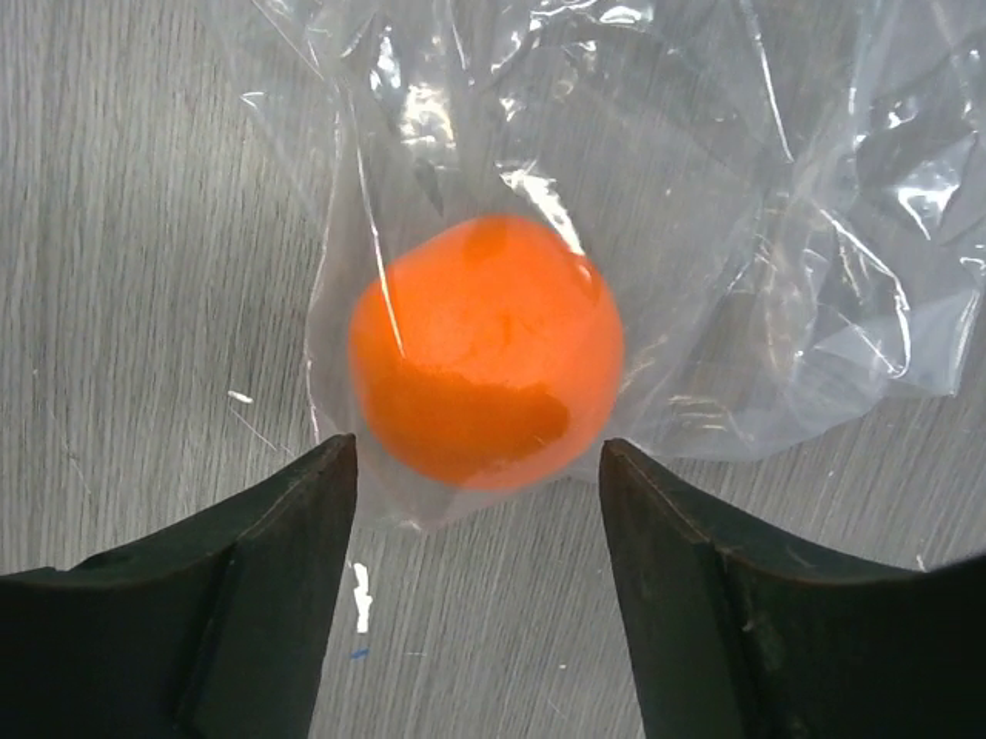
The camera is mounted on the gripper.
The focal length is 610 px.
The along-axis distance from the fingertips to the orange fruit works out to 0.6 inches.
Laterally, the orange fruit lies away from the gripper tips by 0.1 inches right.
